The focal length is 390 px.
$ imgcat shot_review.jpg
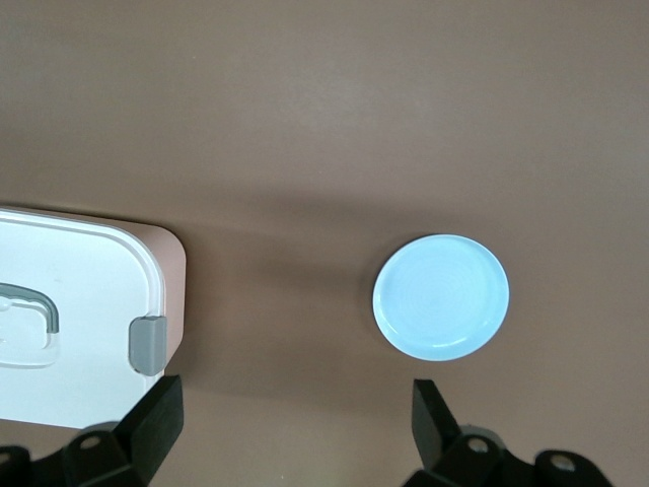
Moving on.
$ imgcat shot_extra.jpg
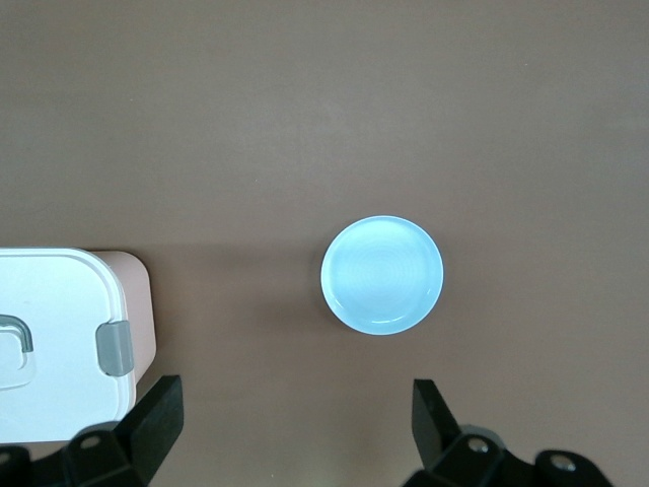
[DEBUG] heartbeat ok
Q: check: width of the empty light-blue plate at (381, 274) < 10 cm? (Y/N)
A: N.
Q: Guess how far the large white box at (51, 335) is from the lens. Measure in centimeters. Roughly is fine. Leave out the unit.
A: 45
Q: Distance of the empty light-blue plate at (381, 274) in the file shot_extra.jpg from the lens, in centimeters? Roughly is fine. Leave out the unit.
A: 60
